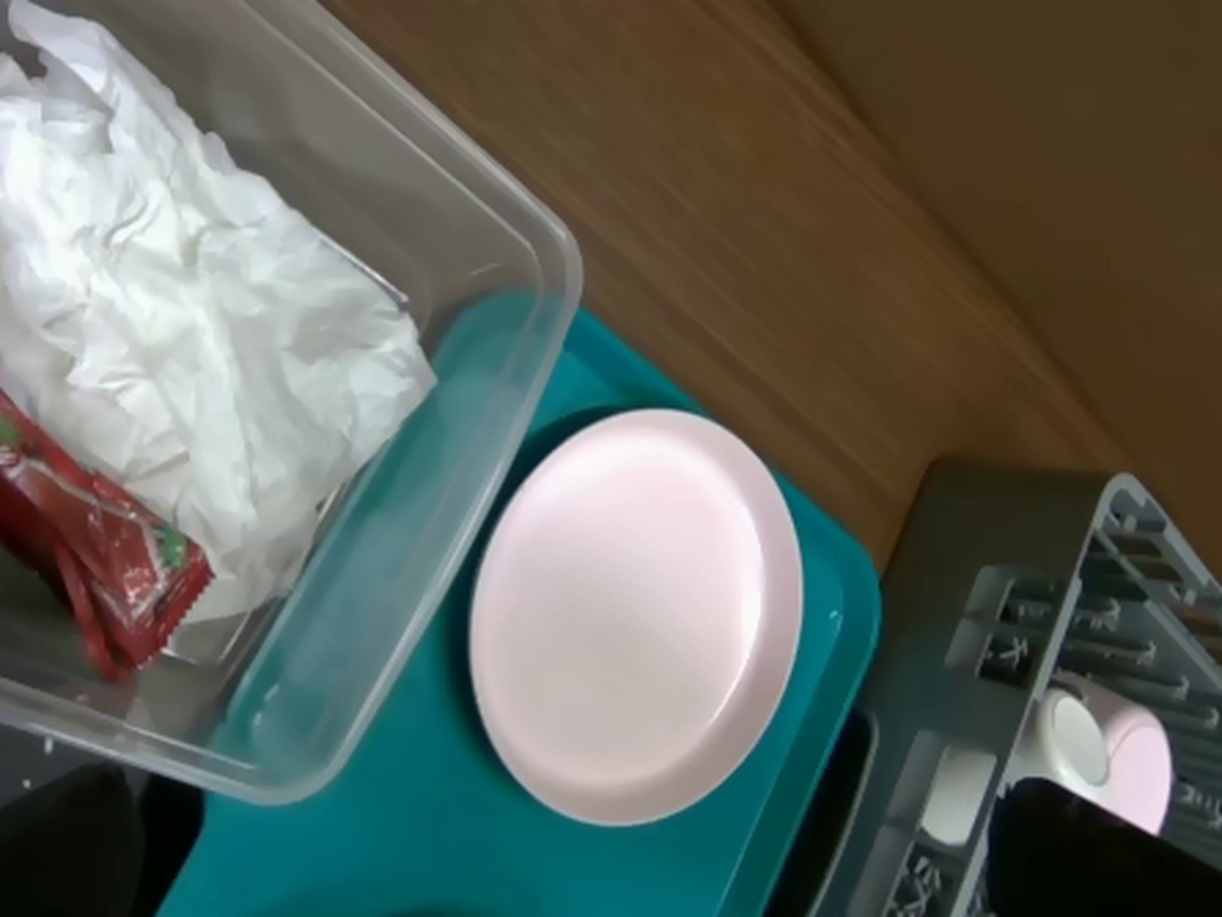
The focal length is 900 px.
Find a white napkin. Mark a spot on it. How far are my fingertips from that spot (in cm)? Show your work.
Where the fingertips would meet: at (561, 812), depth ~ 9.5 cm
White napkin: at (177, 325), depth ~ 27.5 cm
Forward = object depth - fingertip depth = 27.5 - 9.5 = 18.0 cm
Right of the fingertips ~ -12.1 cm
Down from the fingertips ~ -8.7 cm
Total distance = sqrt(forward**2 + right**2 + down**2) = sqrt(18.0**2 + (-12.1)**2 + (-8.7)**2) = 23.4 cm
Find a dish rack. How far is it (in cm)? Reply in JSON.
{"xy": [1044, 580], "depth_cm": 45.2}
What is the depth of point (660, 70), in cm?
41.7
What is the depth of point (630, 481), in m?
0.42
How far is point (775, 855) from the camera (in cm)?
46.7
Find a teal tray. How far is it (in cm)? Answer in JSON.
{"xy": [416, 863], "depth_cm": 37.0}
